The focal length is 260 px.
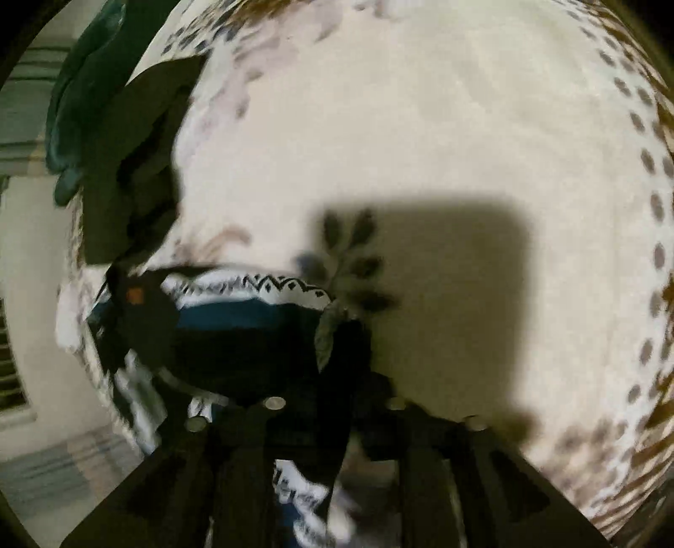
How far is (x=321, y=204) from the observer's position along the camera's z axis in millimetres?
101

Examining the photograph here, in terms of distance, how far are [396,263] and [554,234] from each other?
0.062 meters

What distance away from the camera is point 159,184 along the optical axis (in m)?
0.150

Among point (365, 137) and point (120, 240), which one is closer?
point (365, 137)

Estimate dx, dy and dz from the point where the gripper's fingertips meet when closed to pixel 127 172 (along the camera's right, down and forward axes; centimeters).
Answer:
(-18.0, -13.1, 2.2)

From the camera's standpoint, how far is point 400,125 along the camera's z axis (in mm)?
83

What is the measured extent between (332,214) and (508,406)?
10.7cm

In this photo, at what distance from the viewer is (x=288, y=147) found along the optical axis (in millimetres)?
103

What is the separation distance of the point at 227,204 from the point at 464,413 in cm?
14.8

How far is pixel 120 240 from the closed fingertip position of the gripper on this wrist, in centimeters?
20.5

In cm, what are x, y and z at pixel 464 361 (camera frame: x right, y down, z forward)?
(4.9, 3.0, 8.7)

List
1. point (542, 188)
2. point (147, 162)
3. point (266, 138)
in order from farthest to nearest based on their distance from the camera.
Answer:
1. point (147, 162)
2. point (266, 138)
3. point (542, 188)

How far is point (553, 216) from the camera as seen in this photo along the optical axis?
65mm

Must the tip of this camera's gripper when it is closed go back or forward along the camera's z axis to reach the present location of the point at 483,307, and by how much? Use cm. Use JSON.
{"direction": "back", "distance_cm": 4.7}

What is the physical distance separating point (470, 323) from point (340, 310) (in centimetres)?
5.1

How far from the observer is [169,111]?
14.3 centimetres

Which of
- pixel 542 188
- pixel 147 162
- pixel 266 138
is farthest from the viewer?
pixel 147 162

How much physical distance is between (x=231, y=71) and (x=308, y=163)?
0.103 m

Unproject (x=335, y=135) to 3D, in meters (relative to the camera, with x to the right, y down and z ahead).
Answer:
(-0.001, -0.061, 0.094)

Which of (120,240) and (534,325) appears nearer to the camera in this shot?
(534,325)

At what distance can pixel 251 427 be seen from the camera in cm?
6.2

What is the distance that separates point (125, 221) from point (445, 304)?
0.783ft

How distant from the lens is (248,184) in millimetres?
114

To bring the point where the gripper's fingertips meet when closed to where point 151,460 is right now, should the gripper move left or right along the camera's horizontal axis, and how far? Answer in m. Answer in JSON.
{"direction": "left", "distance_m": 0.050}

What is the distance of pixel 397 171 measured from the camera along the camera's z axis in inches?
3.41

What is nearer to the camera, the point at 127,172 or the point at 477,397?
the point at 477,397

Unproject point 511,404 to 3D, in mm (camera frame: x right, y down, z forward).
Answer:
(71, 49, 79)
